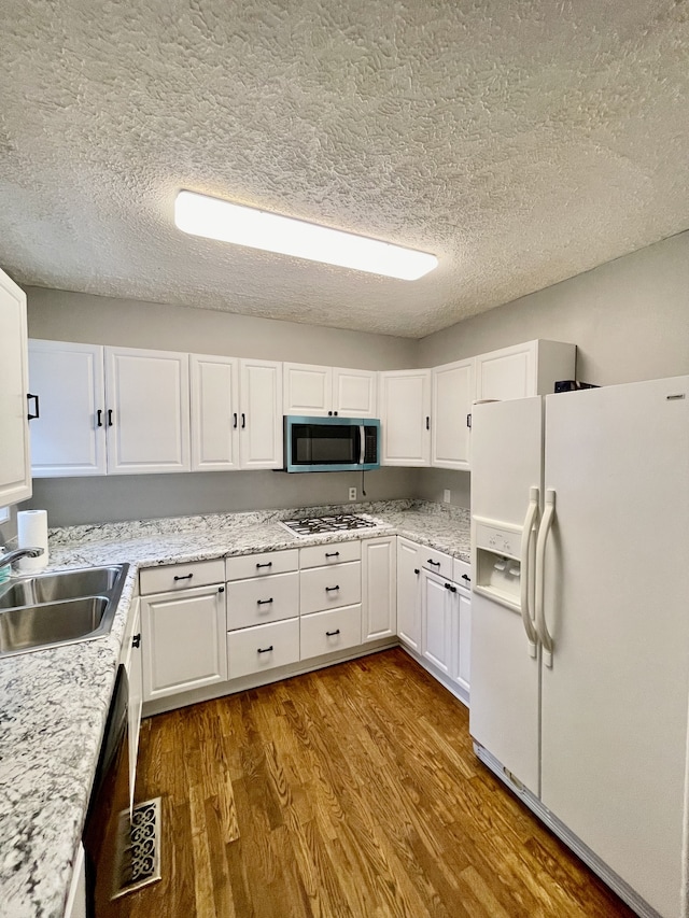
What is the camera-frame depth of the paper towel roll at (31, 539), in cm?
189.0
